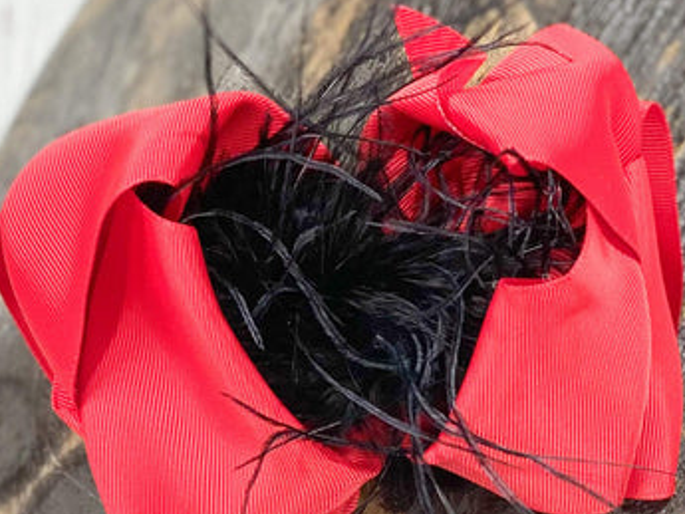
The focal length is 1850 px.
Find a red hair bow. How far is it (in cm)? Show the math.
Location: (219, 401)
Opposite edges: (46, 366), (678, 264)
Size in the image = √((678 - 46)² + (366 - 264)²) = 640 px
True size ≈ 12.5 cm
Depth = focal length × true size / size in the image = 1850 × 12.5 / 640 = 36.1 cm
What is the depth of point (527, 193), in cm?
37.4
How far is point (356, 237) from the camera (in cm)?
36.9
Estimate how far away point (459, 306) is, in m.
0.366
